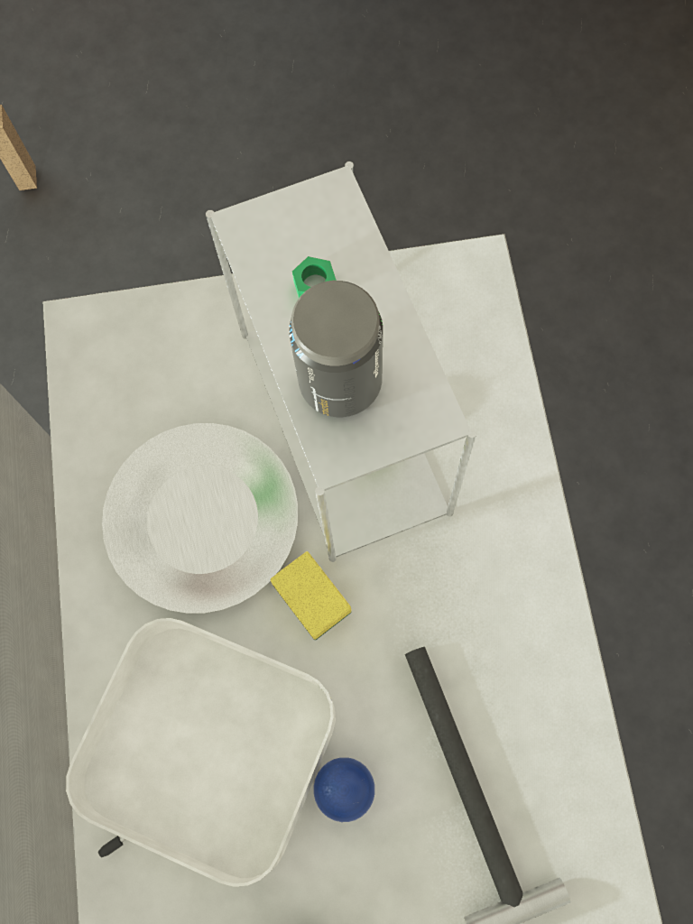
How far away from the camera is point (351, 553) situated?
3.845 ft

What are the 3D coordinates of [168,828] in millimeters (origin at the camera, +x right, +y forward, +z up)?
(-196, 1079, -404)

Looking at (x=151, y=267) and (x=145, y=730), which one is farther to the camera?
(x=151, y=267)

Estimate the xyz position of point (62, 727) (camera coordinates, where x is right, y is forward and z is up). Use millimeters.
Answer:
(-457, 1578, -428)

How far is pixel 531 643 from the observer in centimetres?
113.3

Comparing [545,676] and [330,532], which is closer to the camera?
[330,532]

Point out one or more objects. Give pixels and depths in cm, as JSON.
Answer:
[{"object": "ball", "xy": [344, 790], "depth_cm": 102.5}, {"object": "bin", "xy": [202, 752], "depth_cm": 110.3}]

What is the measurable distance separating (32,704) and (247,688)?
489 millimetres

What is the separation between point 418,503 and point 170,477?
12.03 inches

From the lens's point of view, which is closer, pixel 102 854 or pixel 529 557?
pixel 102 854

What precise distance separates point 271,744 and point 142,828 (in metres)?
0.17

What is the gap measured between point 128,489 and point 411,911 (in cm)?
57.7

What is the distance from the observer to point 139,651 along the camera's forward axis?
3.703 ft

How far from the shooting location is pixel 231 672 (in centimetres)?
112.9

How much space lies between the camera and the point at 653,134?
2202 mm

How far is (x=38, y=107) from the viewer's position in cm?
227.1

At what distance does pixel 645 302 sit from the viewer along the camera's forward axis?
2.07m

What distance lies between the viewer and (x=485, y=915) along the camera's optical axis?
3.358ft
